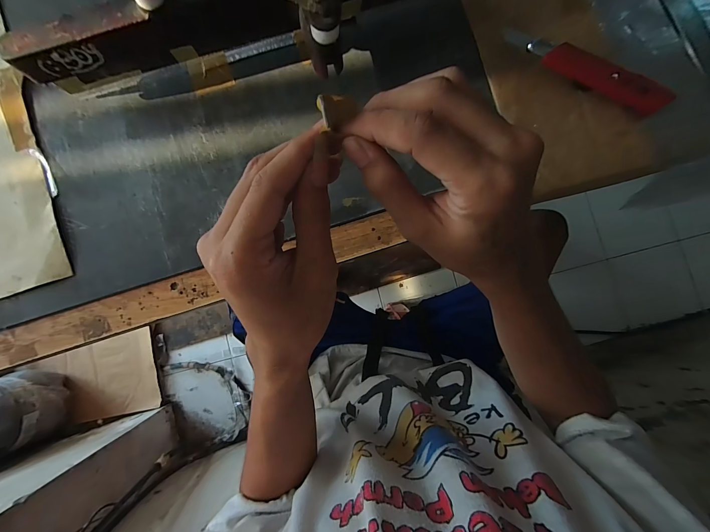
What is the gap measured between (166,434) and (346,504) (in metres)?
1.106

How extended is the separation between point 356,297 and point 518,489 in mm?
946

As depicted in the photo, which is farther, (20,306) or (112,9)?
(20,306)

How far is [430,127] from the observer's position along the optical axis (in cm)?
13.0

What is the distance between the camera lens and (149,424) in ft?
3.298

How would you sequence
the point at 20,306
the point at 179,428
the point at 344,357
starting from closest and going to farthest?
the point at 20,306 < the point at 344,357 < the point at 179,428

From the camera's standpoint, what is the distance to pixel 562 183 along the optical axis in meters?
0.303

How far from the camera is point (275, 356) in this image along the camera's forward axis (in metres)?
0.186

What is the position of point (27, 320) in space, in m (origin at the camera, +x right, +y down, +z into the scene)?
(-0.310, 0.052, 0.292)

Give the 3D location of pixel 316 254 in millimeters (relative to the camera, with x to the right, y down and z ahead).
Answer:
(-20, -6, 161)

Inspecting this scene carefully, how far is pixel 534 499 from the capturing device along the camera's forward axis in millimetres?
218

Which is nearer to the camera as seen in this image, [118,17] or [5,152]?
[118,17]

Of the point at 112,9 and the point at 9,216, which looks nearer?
the point at 112,9

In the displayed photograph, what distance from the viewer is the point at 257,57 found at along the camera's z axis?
1.025 feet

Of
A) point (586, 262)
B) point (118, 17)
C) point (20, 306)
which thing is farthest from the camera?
point (586, 262)

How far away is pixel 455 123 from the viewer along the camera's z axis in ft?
0.454

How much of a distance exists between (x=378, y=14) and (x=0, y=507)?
3.504 feet

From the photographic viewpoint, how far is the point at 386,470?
25.3 cm

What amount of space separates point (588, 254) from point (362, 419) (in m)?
1.333

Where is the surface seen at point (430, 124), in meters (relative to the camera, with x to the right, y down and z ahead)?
(0.032, -0.060, 0.130)

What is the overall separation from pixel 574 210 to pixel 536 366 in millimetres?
1258

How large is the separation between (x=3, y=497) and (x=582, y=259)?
1896mm

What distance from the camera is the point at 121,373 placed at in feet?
3.664
